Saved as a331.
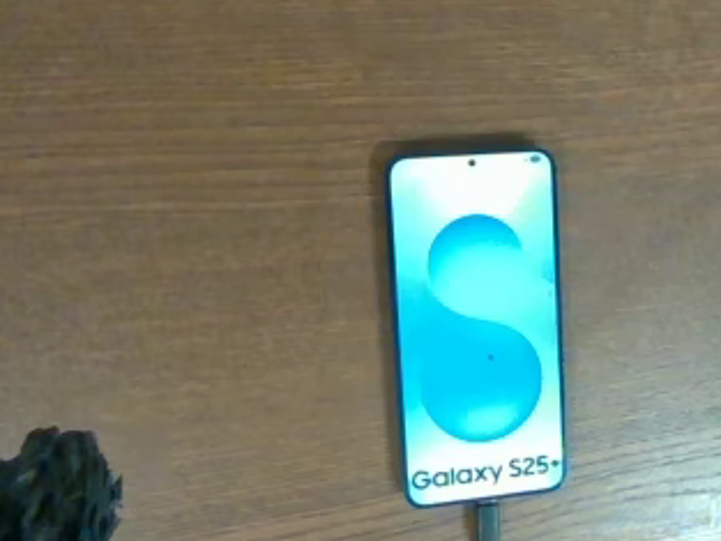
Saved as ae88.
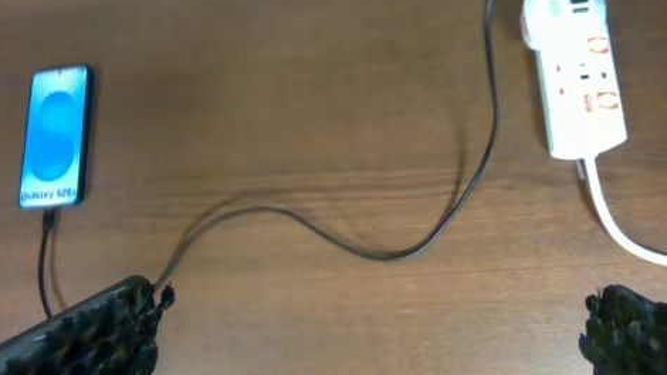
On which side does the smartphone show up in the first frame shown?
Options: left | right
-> right
